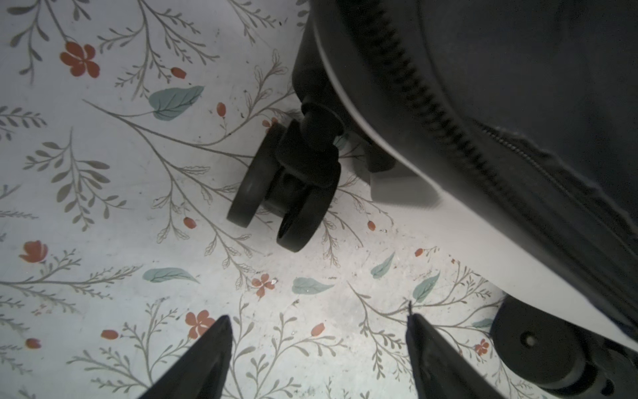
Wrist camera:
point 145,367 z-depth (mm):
143
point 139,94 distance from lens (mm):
135
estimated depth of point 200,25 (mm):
140
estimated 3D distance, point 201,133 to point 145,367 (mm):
145
